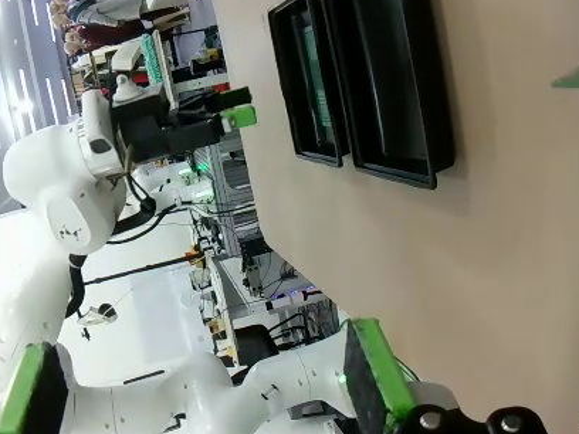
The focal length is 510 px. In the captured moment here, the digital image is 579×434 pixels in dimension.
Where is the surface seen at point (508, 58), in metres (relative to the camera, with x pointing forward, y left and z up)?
(0.292, -0.139, 0.097)

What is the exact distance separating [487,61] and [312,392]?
2.634 ft

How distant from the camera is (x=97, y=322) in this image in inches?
116.51

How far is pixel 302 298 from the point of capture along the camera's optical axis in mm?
2970

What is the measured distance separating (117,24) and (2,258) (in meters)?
2.510

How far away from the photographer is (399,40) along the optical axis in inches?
15.81

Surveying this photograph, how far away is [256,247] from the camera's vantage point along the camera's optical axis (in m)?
2.740

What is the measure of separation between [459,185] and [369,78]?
0.473ft

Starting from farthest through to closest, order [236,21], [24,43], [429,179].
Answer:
1. [24,43]
2. [236,21]
3. [429,179]

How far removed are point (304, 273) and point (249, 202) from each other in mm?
1864

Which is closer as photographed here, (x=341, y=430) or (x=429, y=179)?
(x=429, y=179)

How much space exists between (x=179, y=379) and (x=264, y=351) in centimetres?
246.1

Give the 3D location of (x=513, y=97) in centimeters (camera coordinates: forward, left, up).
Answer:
(29.9, -14.3, 7.4)

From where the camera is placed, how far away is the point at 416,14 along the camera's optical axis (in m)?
0.341

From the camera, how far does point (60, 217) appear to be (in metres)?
0.593

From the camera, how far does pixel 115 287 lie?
116.22 inches

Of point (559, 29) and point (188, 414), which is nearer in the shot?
point (559, 29)

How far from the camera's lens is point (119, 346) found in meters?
3.016

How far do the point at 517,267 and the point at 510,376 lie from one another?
9.5cm

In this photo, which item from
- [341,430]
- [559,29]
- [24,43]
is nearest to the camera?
[559,29]

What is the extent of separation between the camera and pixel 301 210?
0.795 meters

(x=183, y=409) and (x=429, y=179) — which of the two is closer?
(x=429, y=179)

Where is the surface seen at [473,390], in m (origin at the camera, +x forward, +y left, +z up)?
(0.422, -0.166, -0.153)
